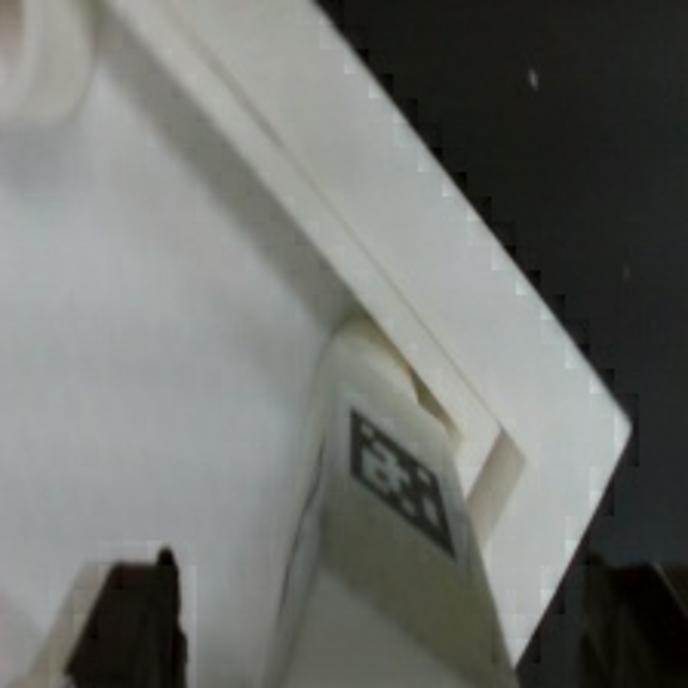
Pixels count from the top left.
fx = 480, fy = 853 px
Operator: What's the camera depth reading for the large white tray @ (185,339), in millimetres?
Robot: about 150 mm
Operator: Please determine whether the spot at (410,480) is closer to the camera than the spot at (462,459). Write 1 for yes and 0 for no.
Robot: 1
Operator: Nearer to camera: the spot at (370,284), or the spot at (539,281)?
Robot: the spot at (370,284)
Operator: how far away is the spot at (281,486) from the camera in this shot
Give it in millimetres.
Robot: about 155 mm
Operator: Checking: how far is the spot at (78,32) from my camera right now, in millimetres?
Robot: about 130 mm
Operator: Distance from camera to the spot at (646,311): does it exceed 70 mm? Write 1 for yes and 0 for no.
Robot: 1
Operator: Now find how far the spot at (646,311) is from the large white tray @ (185,339). Give it in millimetres.
Robot: about 142 mm
Operator: Please give distance of the spot at (410,480) from the spot at (370,284). Give it in millimetres.
Robot: about 38 mm
